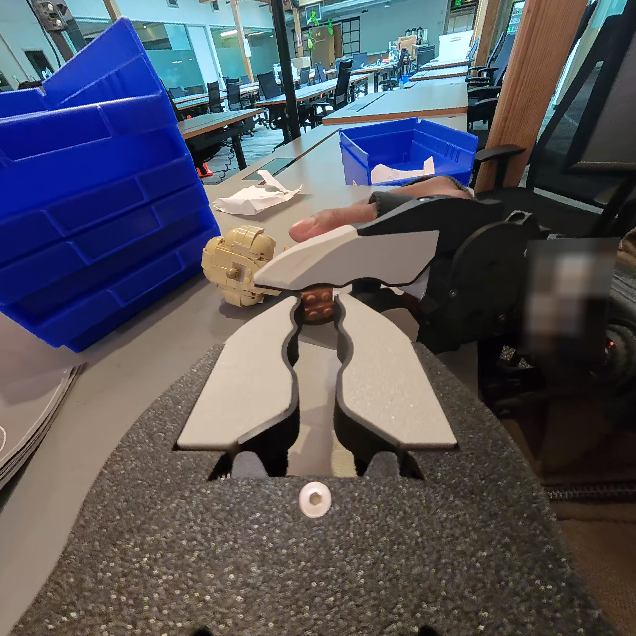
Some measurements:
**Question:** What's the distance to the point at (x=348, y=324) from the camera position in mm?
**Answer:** 104 millimetres.

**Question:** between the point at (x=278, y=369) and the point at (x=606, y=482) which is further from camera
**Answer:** The point at (x=606, y=482) is deeper.

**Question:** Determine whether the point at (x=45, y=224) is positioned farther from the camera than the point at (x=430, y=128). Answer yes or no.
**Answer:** No

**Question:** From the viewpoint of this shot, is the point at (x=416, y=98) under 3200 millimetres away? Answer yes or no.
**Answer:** Yes

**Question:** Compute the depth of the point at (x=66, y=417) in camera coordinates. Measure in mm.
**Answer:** 215 millimetres, roughly.

